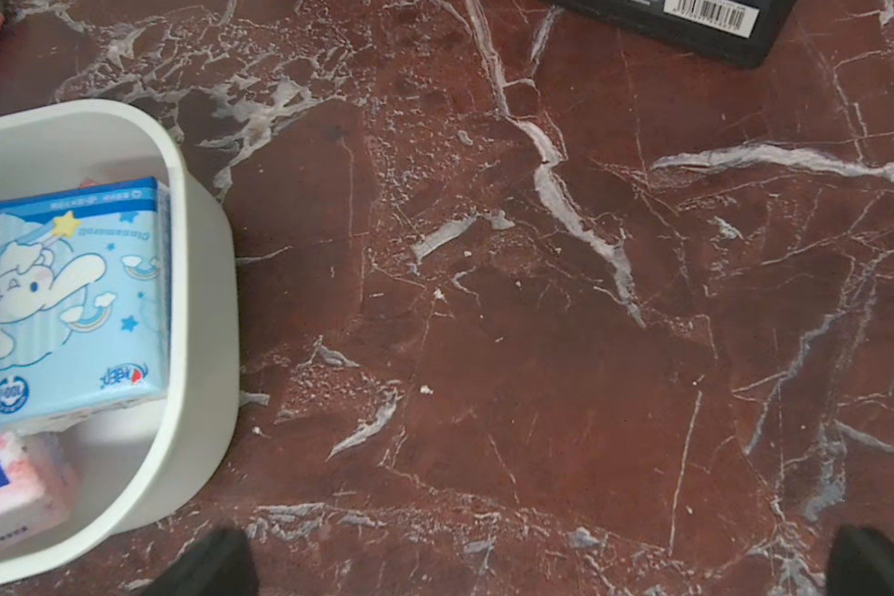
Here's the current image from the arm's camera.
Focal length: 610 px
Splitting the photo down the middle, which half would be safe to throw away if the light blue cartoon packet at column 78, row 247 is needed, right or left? Right.
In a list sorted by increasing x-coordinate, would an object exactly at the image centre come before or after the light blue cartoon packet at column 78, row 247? After.
